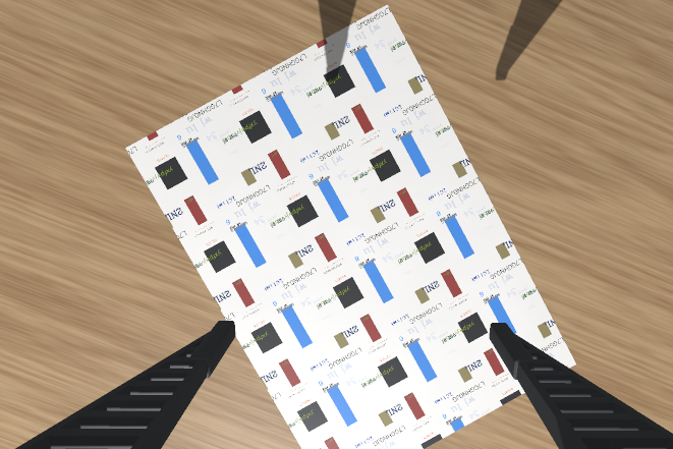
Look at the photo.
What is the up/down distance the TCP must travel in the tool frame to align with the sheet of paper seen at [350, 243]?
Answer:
Up: 0.001 m.
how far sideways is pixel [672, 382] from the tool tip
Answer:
Right: 0.235 m.
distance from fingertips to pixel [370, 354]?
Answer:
0.139 m.
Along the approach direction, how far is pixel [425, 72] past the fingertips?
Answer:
0.155 m.
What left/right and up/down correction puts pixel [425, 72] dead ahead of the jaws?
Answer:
Right: 0.044 m; up: 0.121 m.
